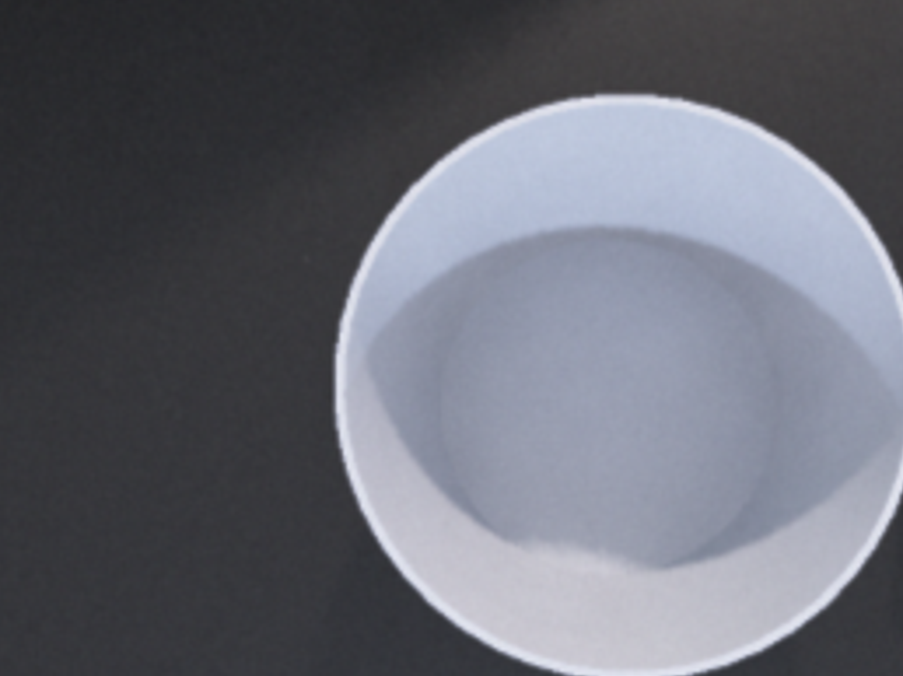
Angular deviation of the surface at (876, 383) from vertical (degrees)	7°
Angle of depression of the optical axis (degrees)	83°
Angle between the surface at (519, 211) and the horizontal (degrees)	79°
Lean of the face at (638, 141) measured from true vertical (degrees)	7°
